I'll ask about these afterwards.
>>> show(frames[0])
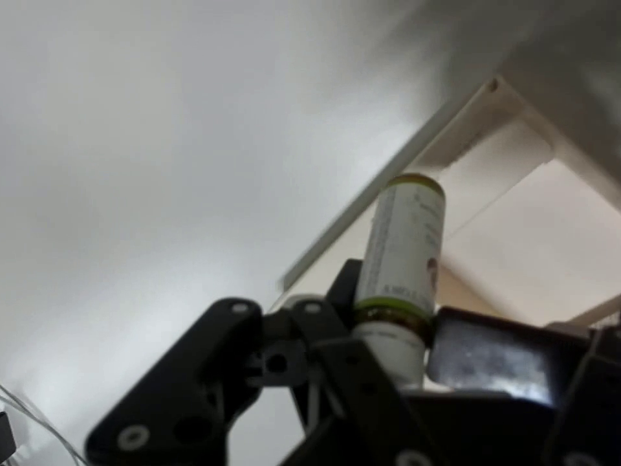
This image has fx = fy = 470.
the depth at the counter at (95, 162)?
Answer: Its depth is about 30.8 cm.
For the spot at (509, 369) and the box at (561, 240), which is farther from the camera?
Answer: The box at (561, 240) is the farther one.
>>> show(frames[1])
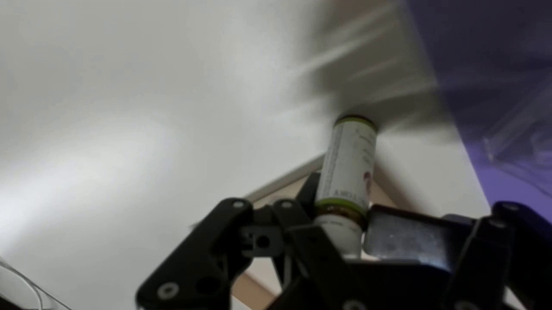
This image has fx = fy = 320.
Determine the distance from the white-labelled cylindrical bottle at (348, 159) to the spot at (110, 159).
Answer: My estimate is 20.6 cm.
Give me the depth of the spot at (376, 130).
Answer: Around 17.2 cm.
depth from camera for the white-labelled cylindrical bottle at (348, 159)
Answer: The camera is 14.6 cm from the white-labelled cylindrical bottle at (348, 159).
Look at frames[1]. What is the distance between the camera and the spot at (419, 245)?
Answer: About 12.3 cm from the camera.
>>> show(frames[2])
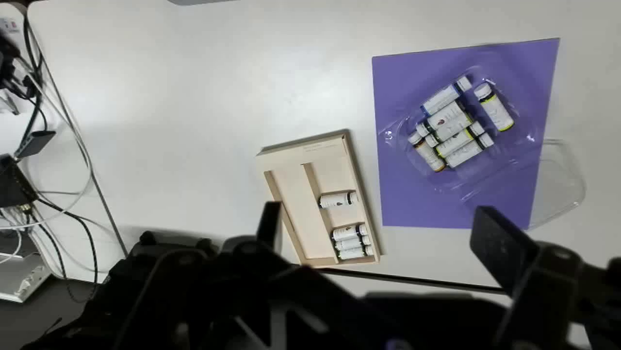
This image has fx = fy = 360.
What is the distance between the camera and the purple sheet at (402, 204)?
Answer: Looks like 68.3 cm.
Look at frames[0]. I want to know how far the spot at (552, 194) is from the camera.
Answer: Depth: 20.9 cm.
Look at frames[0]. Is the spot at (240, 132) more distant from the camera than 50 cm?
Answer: no
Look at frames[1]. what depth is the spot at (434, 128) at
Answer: Its depth is about 16.2 cm.
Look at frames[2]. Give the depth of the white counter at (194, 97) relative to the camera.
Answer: It's roughly 70.1 cm from the lens.
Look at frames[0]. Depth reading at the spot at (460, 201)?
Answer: About 19.7 cm from the camera.
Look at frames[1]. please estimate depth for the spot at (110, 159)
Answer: About 26.1 cm from the camera.
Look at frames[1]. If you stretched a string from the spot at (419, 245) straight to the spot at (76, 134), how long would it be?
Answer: Looks like 25.6 cm.
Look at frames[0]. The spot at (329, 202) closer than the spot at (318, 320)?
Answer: no
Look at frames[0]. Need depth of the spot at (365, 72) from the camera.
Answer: Roughly 21.5 cm.
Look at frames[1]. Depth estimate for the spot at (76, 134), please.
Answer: I'd say 25.2 cm.
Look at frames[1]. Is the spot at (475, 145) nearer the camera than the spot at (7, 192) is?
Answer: yes
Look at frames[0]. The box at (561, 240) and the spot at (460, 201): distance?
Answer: That's roughly 5.9 cm.
